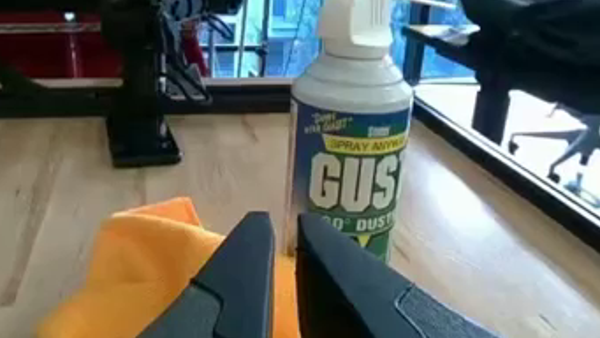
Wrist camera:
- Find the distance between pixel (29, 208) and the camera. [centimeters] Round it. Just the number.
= 48
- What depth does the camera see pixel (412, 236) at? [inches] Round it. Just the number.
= 19
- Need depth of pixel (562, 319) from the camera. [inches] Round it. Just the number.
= 16
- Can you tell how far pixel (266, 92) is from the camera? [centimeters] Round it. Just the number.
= 81
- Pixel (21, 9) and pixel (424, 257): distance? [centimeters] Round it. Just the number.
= 94
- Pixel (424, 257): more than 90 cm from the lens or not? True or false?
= false
